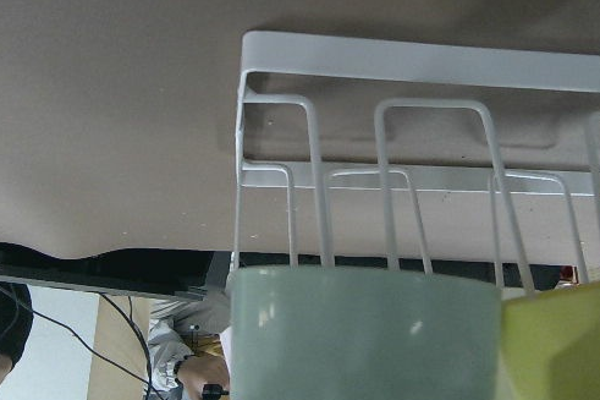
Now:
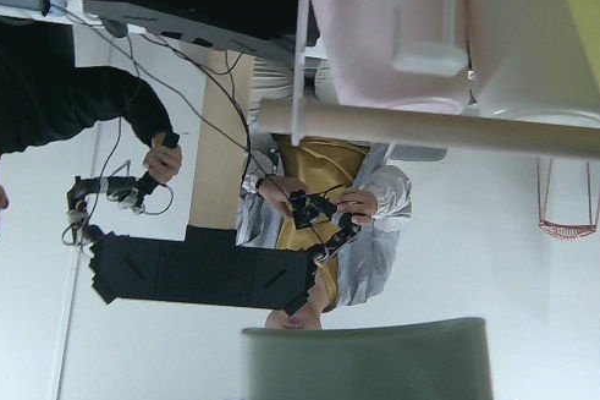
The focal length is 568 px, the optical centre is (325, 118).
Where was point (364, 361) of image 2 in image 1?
out of view
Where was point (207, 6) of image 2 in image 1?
[102, 266]
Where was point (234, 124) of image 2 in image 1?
[132, 349]
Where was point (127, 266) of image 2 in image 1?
out of view
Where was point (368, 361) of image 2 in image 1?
out of view
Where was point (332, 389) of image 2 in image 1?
out of view
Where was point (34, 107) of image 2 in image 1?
out of view
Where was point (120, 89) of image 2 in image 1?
out of view
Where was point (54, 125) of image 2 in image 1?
out of view
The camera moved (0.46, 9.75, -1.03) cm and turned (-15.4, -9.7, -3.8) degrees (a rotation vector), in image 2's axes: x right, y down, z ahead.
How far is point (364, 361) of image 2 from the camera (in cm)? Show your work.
Same point in image 1: out of view, so can't triangulate
Depth by eye ≈ 12.8 cm
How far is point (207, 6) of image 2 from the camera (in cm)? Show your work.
Same point in image 1: (102, 266)
Lens distortion: small
Without the rotation = (102, 266) rotated by (15.4, 9.7, 3.8) degrees = (208, 96)
Disparity in y = 96 - 6 = 90 px
Pixels from centre = 96 - 118 = -22 px
Depth = (focal length × move down - pixels from centre × move ahead) / disparity = (568 × 9.75 - (-22) × (-1.03)) / 90 = (5538 - 22.66) / 90 = 5515.34 / 90 = 61.3 cm
